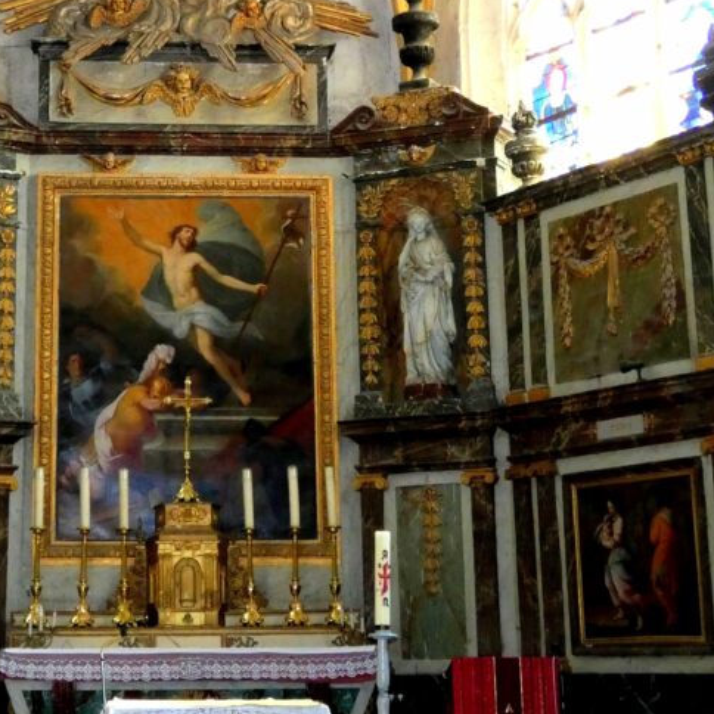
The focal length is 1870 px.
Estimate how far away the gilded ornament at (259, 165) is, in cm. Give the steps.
Edges: (234, 161), (285, 161)
Real size: about 37.8 cm
Size in the image = 285 - 234 = 51 px
Distance from the camera = focal length * real size / size in the image = 1870 * 37.8 / 51 = 1386.0 cm
